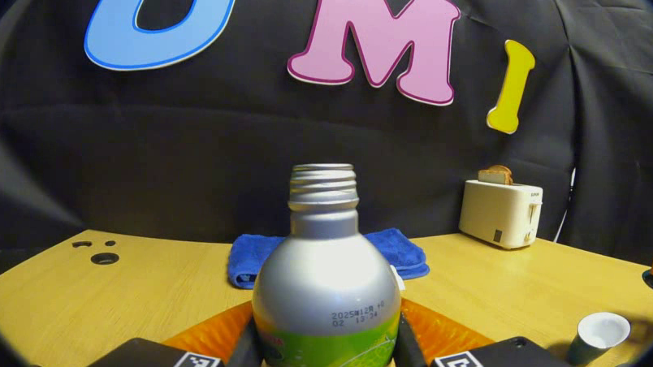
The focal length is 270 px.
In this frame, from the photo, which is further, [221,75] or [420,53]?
[420,53]

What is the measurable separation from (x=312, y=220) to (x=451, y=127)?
1.720ft

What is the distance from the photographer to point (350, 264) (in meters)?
0.087

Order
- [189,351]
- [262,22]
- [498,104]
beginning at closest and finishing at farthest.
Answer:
[189,351] → [262,22] → [498,104]

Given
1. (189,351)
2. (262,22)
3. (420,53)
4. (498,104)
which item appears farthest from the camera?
(498,104)

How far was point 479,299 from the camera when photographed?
28.4cm

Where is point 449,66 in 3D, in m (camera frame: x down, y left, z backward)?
(-0.270, -0.250, -0.444)

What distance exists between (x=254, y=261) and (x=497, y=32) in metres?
0.793

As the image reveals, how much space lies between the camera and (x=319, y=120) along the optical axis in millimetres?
421

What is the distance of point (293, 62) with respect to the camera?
368mm

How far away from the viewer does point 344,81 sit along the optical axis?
40.0 centimetres

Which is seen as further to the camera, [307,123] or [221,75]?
[307,123]

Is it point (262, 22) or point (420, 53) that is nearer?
point (262, 22)

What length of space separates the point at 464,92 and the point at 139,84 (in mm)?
626

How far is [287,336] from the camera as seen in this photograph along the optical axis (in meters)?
0.079

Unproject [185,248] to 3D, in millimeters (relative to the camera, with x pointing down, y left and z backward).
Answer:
(134, 255, -413)

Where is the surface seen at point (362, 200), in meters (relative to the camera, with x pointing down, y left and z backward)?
(0.039, -0.070, -0.510)

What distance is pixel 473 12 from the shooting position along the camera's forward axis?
422 mm

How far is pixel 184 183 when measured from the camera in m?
0.393

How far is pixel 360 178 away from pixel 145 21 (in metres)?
0.515

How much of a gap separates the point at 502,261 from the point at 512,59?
1.909 ft

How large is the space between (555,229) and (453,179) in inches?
24.61

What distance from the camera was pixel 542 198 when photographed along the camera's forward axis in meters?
0.667
